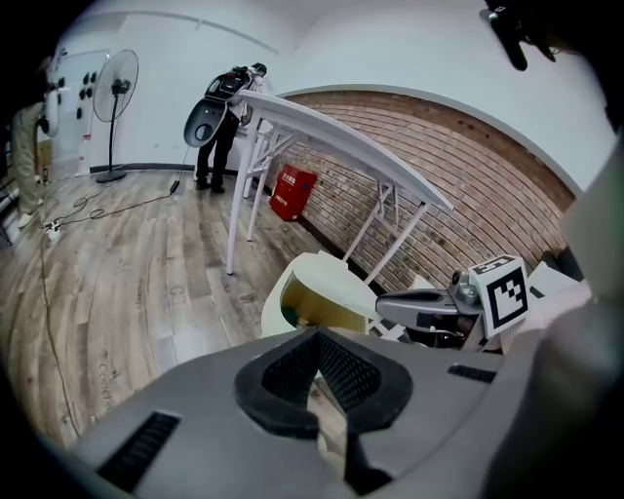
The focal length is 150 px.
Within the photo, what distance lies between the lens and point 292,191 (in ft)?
4.34

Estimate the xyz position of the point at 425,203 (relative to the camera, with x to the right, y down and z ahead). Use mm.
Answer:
(479, -206, 523)

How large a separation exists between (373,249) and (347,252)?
0.20m

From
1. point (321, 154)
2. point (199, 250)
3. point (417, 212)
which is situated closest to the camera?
point (417, 212)

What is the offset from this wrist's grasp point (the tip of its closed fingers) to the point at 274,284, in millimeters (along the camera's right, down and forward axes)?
(-220, 126, 667)

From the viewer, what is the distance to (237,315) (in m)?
0.56

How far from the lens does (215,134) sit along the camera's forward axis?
1040mm

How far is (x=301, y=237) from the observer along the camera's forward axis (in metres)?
1.34

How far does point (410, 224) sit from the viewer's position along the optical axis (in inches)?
23.08

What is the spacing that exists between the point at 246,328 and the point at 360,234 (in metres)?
0.88

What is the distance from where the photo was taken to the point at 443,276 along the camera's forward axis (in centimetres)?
73.0

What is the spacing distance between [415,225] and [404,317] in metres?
0.90

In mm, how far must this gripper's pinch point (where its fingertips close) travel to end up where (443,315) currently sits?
143

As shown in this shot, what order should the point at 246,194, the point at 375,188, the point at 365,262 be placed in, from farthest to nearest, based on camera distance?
1. the point at 246,194
2. the point at 365,262
3. the point at 375,188

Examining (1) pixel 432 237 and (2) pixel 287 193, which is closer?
(1) pixel 432 237

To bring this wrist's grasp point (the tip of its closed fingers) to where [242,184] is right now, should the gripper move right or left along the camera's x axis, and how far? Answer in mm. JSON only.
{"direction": "left", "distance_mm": 262}

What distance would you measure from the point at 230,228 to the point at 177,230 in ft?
1.87

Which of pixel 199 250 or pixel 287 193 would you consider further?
pixel 287 193

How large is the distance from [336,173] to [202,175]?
1407 millimetres

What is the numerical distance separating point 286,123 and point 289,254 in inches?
31.76

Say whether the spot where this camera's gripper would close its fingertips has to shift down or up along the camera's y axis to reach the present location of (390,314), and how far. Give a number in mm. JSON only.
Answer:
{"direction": "down", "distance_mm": 26}

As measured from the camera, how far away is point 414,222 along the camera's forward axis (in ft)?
1.89

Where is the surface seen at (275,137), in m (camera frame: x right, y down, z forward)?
(-0.198, -0.595, 0.645)

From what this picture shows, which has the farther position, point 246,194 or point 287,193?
point 246,194

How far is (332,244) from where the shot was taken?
1.30 metres

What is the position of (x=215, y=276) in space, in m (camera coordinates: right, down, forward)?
(-0.487, 0.125, 0.654)

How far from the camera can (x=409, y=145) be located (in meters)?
0.76
